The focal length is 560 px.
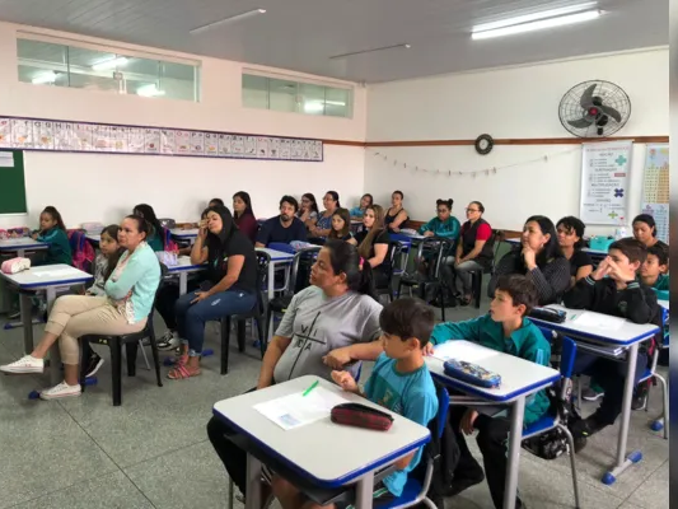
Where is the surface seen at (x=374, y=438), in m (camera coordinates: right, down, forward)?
(0.10, 0.51, 1.57)

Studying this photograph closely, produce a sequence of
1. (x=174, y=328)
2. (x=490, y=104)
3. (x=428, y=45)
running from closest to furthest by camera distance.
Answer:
(x=174, y=328) < (x=428, y=45) < (x=490, y=104)

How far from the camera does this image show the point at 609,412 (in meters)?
2.91

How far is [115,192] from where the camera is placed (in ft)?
21.4

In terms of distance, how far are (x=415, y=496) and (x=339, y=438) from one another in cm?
43

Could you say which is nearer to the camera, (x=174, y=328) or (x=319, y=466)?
(x=319, y=466)

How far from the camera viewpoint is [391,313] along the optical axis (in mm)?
1903

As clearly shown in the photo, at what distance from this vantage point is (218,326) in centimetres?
510

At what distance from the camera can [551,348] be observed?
257cm

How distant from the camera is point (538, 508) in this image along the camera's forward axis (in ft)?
7.95

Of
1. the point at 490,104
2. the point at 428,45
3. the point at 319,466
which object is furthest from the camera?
the point at 490,104

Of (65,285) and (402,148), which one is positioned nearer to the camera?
(65,285)

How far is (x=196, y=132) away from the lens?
7070 millimetres

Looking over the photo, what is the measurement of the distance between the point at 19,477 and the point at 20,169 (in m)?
4.24

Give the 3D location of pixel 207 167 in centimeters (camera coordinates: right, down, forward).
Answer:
(-170, -113, 725)

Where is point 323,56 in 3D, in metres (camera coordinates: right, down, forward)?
(-0.19, -2.44, 6.92)

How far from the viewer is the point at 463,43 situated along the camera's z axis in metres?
6.13

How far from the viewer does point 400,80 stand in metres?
8.52

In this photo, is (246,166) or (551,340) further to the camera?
(246,166)

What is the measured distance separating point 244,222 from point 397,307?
4086mm

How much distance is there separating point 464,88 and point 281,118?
2.56m

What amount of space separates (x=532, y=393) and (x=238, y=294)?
2.33 m

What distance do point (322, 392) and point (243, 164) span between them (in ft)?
19.8
